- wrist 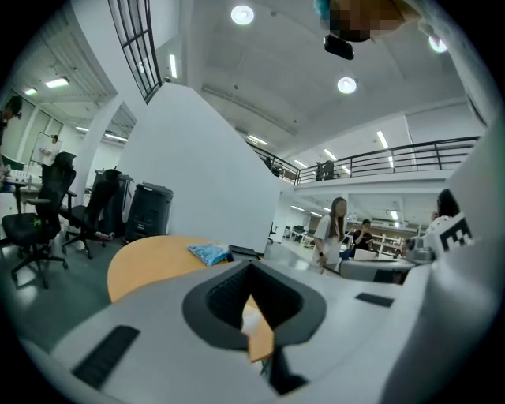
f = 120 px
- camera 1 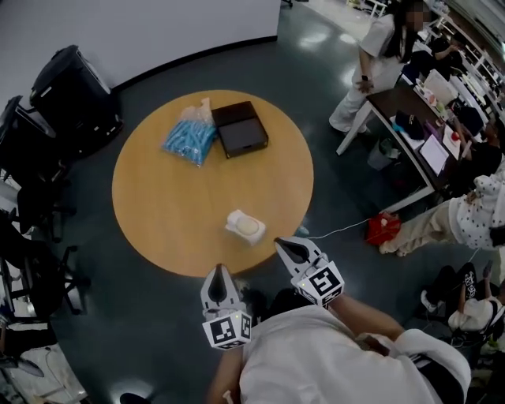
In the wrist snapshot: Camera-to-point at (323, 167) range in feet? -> 12.6 feet.
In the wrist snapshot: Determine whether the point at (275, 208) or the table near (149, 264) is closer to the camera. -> The table near (149, 264).
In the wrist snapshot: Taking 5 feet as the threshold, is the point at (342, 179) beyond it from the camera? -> Yes.
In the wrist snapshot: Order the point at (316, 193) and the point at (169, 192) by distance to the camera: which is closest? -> The point at (169, 192).
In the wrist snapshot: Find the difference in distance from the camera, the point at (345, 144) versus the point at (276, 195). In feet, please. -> 2.7 feet.
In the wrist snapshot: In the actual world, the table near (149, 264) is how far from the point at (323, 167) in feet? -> 15.9 feet.
